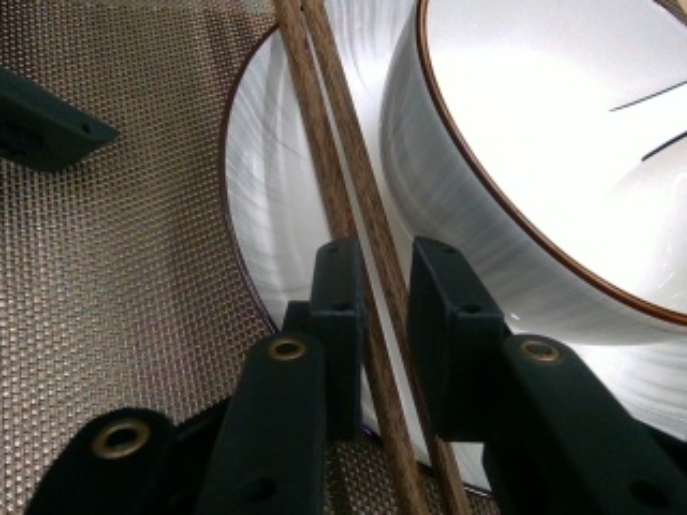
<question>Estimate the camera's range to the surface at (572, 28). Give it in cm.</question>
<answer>14.1 cm.</answer>
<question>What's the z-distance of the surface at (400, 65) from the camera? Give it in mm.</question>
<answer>109 mm.</answer>
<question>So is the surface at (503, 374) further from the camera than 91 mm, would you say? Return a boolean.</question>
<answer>False</answer>
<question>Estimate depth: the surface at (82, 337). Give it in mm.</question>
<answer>125 mm.</answer>
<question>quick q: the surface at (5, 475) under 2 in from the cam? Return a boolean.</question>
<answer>False</answer>
